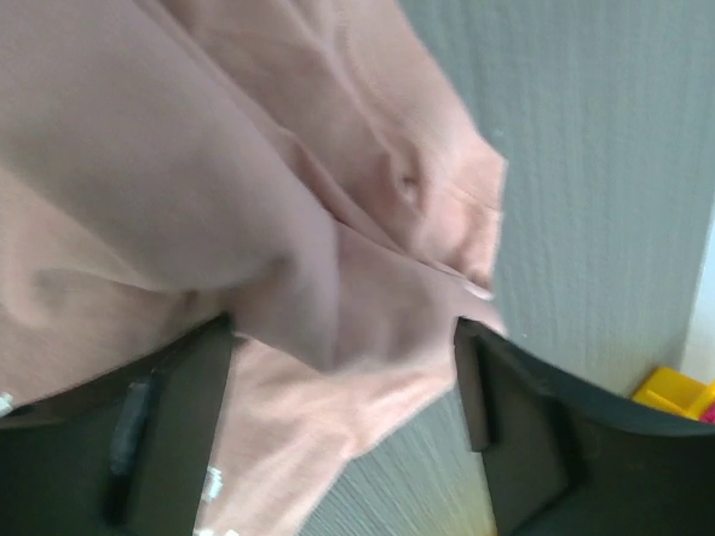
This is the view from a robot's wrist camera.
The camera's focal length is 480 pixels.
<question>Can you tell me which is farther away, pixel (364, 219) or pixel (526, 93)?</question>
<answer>pixel (526, 93)</answer>
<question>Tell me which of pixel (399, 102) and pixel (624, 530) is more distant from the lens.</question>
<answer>pixel (399, 102)</answer>
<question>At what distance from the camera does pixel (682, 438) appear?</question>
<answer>about 49 millimetres</answer>
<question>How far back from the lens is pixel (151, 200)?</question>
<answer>about 90 millimetres</answer>
